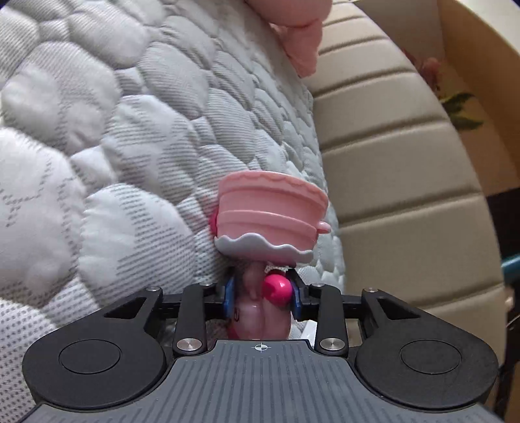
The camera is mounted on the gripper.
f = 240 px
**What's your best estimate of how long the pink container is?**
60 mm

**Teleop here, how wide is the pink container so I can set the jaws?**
35 mm

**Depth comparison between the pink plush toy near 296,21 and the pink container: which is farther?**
The pink plush toy

